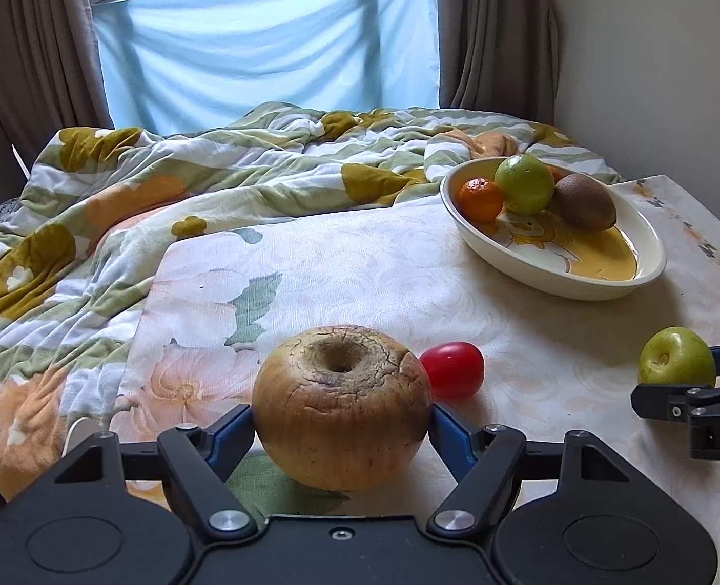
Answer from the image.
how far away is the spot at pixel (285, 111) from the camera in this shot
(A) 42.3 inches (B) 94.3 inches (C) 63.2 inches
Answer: A
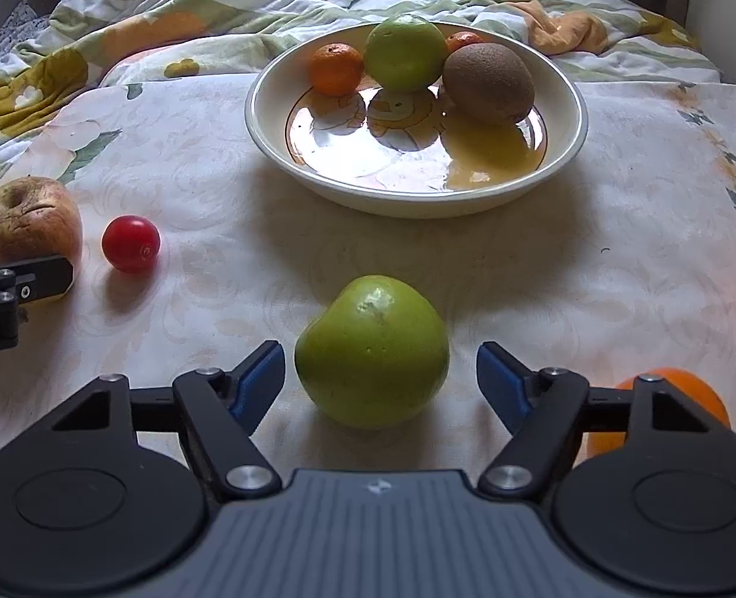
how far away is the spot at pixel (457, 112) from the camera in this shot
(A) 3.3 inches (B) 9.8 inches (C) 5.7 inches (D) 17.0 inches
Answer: B
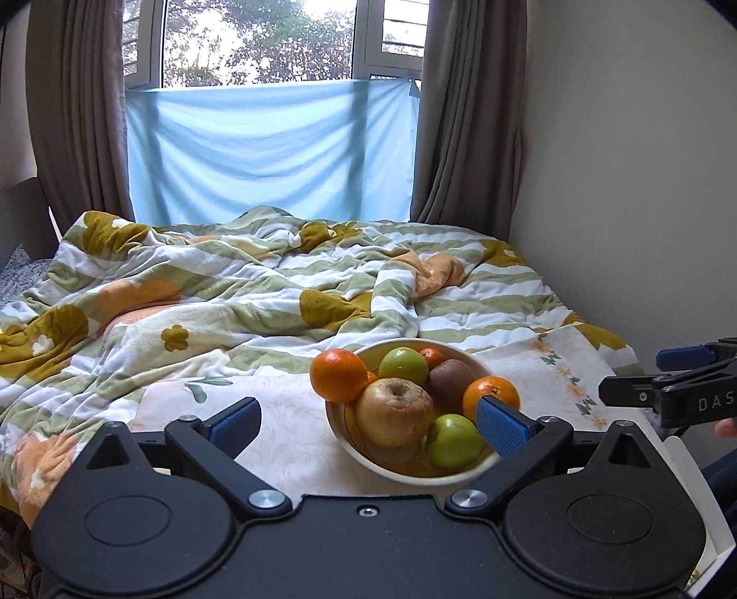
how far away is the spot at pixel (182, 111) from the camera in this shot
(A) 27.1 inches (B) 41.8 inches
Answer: B
